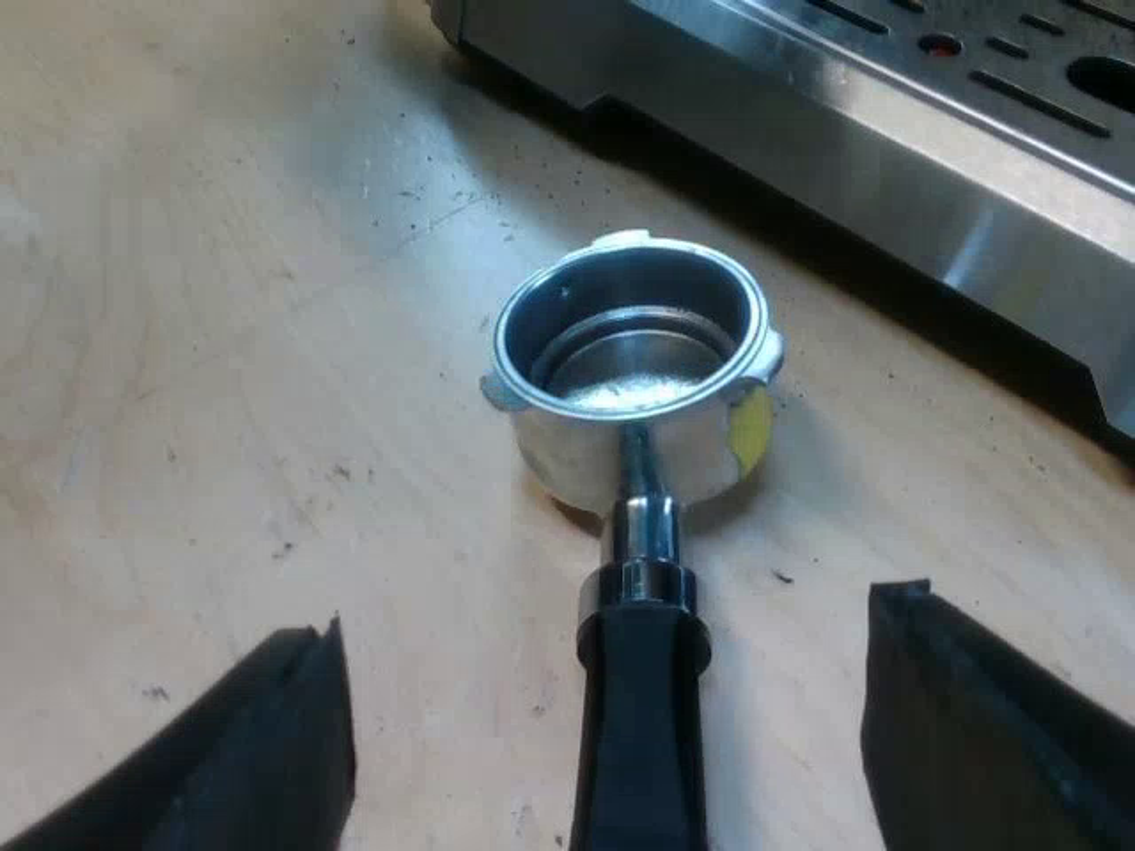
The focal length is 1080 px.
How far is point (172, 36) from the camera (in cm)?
38.5
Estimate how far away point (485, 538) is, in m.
0.244
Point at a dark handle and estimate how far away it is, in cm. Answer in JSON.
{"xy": [644, 651], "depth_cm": 19.5}
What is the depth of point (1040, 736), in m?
0.082
